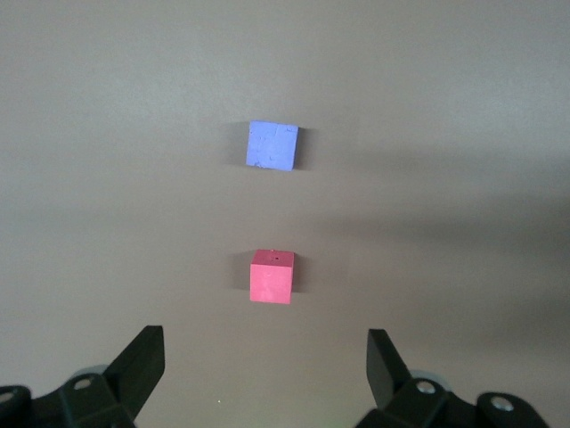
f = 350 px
The red-pink cube at (272, 265) has a width of 6.0 centimetres.
The red-pink cube at (272, 265) and the purple-blue cube at (272, 144) are 17.0 centimetres apart.
From the lens, the red-pink cube at (272, 265) is about 49.7 centimetres away.
